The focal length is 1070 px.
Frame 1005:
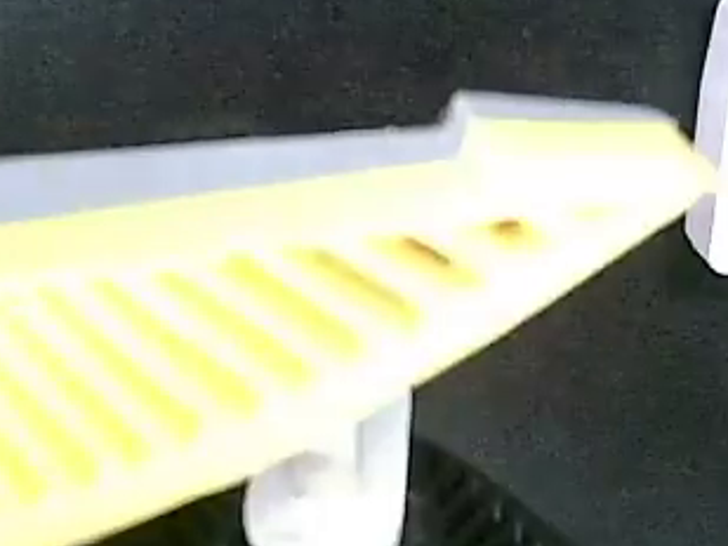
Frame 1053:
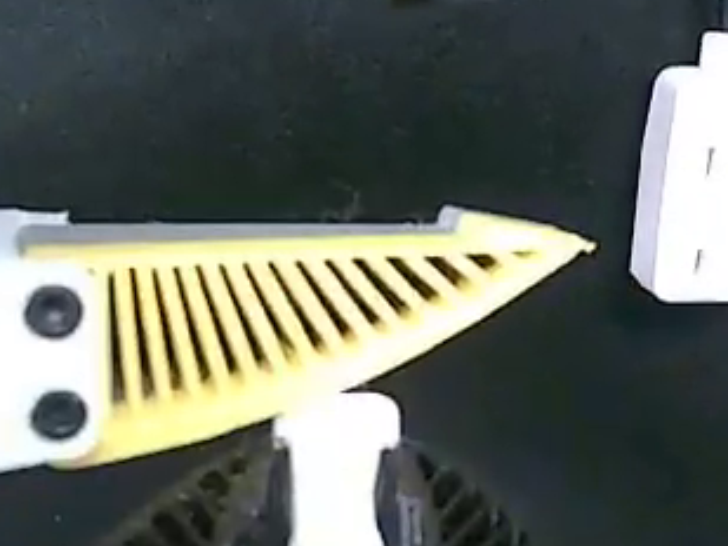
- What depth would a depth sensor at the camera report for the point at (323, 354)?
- about 12.6cm
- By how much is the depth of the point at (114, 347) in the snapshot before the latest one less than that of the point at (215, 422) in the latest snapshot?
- 5.2cm
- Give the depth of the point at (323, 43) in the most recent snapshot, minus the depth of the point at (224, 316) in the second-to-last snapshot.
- 17.0cm
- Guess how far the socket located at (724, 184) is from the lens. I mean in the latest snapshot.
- about 22.9cm
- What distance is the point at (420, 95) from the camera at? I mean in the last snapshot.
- about 24.2cm
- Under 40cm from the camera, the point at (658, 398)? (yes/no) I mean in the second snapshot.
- yes
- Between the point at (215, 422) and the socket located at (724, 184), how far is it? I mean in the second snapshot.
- about 15.0cm
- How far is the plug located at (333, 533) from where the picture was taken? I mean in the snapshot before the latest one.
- about 11.1cm
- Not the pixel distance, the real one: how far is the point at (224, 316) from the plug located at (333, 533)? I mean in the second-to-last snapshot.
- about 5.1cm
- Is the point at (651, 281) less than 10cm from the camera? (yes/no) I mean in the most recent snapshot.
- no
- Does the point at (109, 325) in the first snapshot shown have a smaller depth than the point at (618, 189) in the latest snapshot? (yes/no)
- yes
